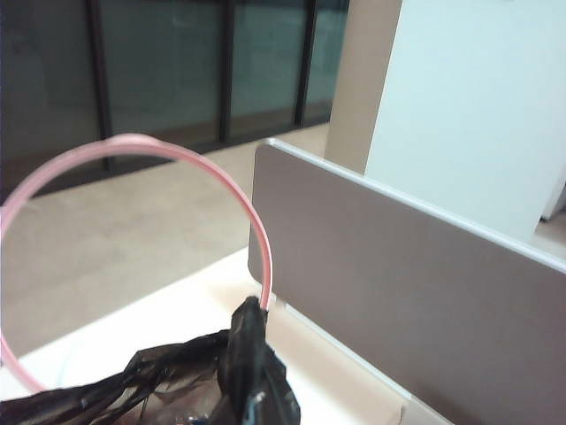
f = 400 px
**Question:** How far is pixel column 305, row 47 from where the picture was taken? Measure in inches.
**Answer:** Approximately 156.2 inches.

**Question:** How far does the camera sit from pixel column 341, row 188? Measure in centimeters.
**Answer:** Approximately 65.0 centimeters.

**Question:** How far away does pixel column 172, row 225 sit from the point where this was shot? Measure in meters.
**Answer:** Approximately 2.528 meters.

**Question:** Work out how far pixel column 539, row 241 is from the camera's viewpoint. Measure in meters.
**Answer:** Approximately 2.847 meters.

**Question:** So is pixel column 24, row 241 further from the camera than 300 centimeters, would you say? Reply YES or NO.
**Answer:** NO.

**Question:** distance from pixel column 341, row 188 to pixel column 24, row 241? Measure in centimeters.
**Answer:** Approximately 220.7 centimeters.

